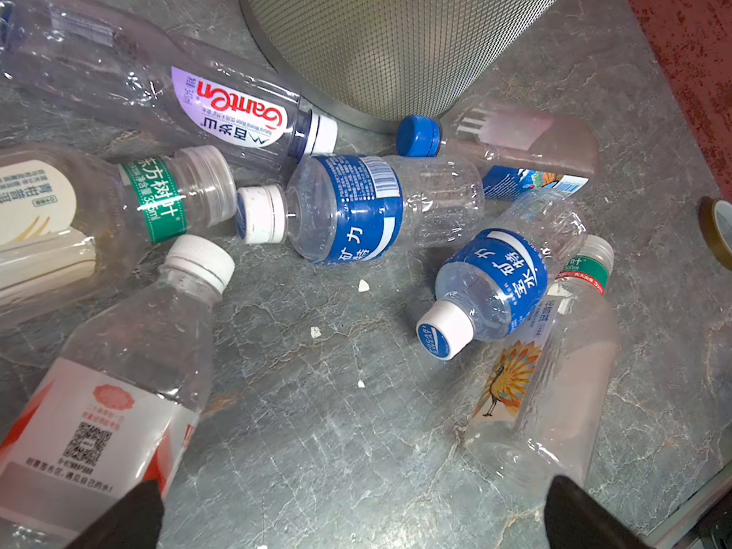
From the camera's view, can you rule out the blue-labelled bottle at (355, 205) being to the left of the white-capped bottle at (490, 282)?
No
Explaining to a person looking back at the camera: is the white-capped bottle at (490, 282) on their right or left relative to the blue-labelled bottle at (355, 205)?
Left
